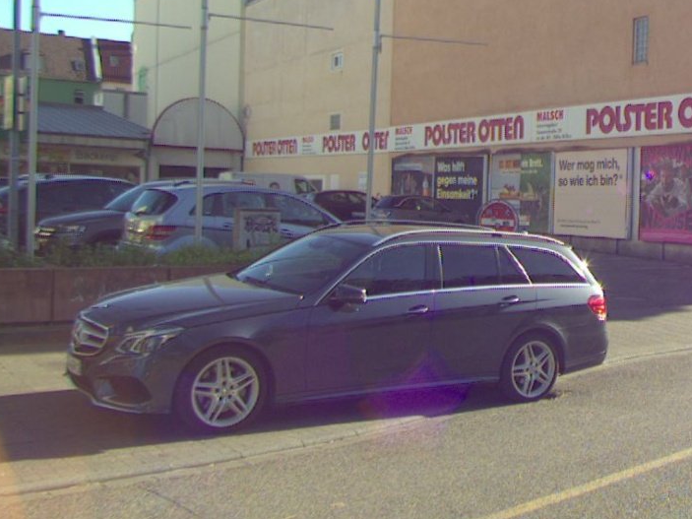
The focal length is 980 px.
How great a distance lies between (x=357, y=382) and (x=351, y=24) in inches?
1543

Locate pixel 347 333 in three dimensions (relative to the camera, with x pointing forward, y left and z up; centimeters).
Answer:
(785, -4, -56)

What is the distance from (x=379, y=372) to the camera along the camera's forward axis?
8.12 m

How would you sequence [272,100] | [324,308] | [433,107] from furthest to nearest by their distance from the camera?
1. [272,100]
2. [433,107]
3. [324,308]

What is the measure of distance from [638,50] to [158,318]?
73.6 ft

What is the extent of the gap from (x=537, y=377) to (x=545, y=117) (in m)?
22.9

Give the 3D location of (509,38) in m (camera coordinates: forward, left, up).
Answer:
(32.88, -5.58, 7.28)

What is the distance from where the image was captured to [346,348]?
7.84m

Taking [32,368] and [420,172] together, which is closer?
[32,368]

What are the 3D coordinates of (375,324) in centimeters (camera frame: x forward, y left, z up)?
(802, -26, -50)

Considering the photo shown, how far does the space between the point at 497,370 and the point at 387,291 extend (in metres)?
1.33

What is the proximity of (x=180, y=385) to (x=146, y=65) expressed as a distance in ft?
252

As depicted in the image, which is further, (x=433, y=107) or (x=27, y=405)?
(x=433, y=107)

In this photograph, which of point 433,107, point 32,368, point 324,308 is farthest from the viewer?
point 433,107

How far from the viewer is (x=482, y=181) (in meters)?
34.1

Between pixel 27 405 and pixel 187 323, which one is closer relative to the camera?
pixel 187 323

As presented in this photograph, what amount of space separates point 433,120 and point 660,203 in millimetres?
13786

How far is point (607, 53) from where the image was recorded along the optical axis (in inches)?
1096

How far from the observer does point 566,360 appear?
9089 mm

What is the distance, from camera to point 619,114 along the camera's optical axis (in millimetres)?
27386

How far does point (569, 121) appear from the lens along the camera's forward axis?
29.6 meters

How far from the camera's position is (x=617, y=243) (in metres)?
27.5

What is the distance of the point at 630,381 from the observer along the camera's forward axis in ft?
31.1
